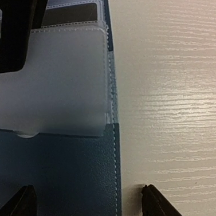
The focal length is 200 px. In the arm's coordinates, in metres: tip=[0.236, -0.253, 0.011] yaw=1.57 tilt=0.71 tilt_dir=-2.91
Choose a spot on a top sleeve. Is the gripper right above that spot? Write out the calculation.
Top sleeve: at (24, 85)
Going straight down, the gripper lands at: (87, 196)
Gap right in the picture ≈ -0.024 m
Gap up in the picture ≈ 0.054 m
Picture right, in the arm's axes = (cos(yaw), sin(yaw)) = (cos(1.57), sin(1.57)) = (0.001, 1.000)
Picture up, in the arm's axes = (-sin(yaw), cos(yaw)) = (-1.000, 0.001)
Move = gap right * picture right + gap up * picture up = -0.024 * (0.001, 1.000) + 0.054 * (-1.000, 0.001) = (-0.054, -0.024) m
New position = tip + move = (0.236, -0.253) + (-0.054, -0.024) = (0.182, -0.277) m
Distance to move = sqrt((-0.054)^2 + (-0.024)^2) = 0.059 m
Lined up (within 0.02 m)? 0.059 >= 0.02, so no
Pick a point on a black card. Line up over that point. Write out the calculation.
Black card: at (74, 14)
Going straight down, the gripper lands at: (87, 196)
Gap right in the picture ≈ -0.010 m
Gap up in the picture ≈ 0.112 m
Picture right, in the arm's axes = (cos(yaw), sin(yaw)) = (cos(1.57), sin(1.57)) = (0.001, 1.000)
Picture up, in the arm's axes = (-sin(yaw), cos(yaw)) = (-1.000, 0.001)
Move = gap right * picture right + gap up * picture up = -0.010 * (0.001, 1.000) + 0.112 * (-1.000, 0.001) = (-0.112, -0.010) m
New position = tip + move = (0.236, -0.253) + (-0.112, -0.010) = (0.124, -0.263) m
Distance to move = sqrt((-0.112)^2 + (-0.010)^2) = 0.112 m
Lined up before the move (within 0.02 m)? 0.112 >= 0.02, so no
